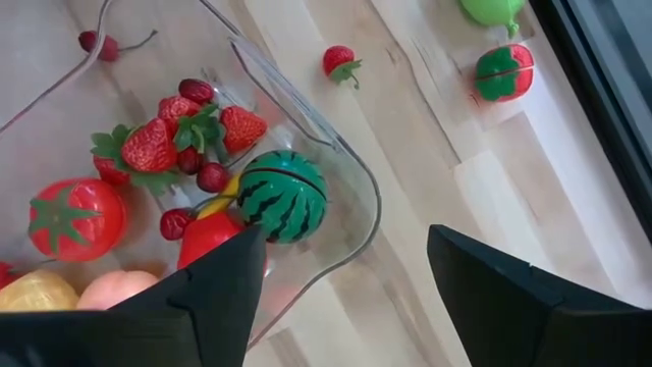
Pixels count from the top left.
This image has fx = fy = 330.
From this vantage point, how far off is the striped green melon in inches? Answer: 8in
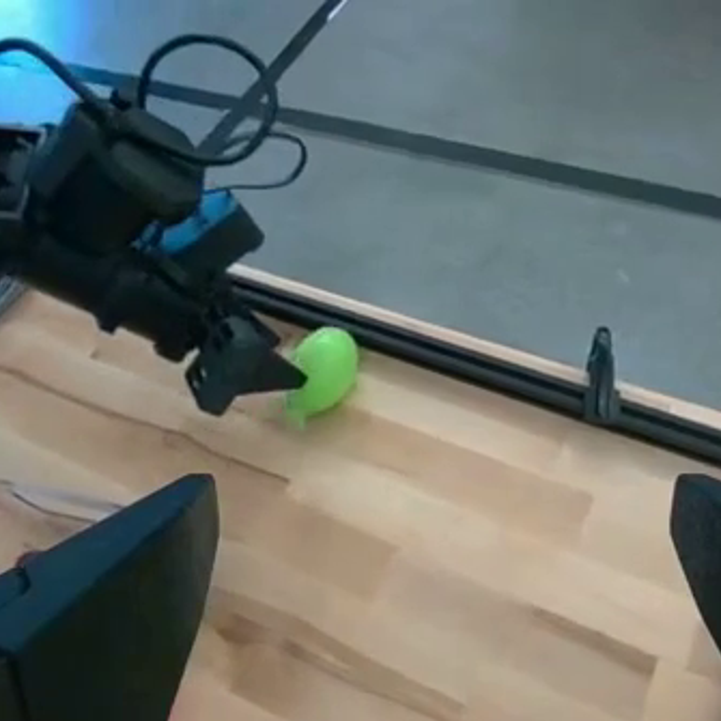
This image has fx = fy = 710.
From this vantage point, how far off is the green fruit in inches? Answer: 21in
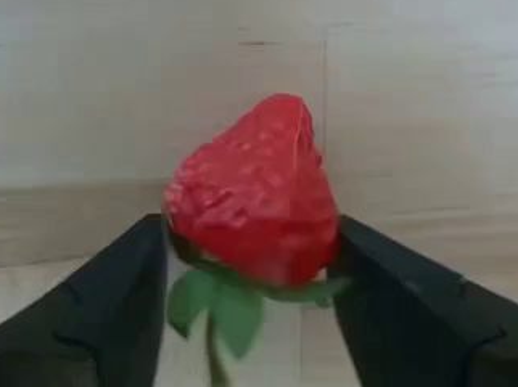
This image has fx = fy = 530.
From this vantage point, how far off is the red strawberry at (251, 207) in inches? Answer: 4in
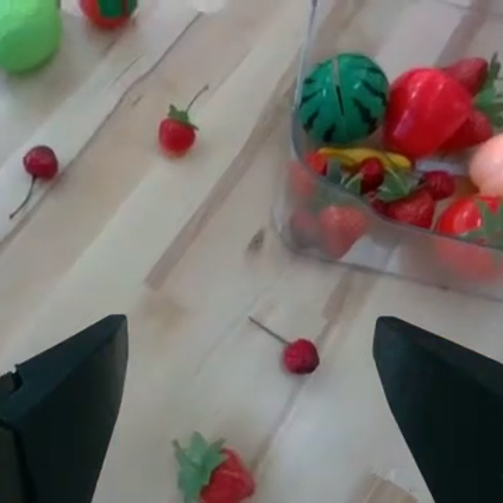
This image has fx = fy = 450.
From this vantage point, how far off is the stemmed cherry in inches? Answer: 11in
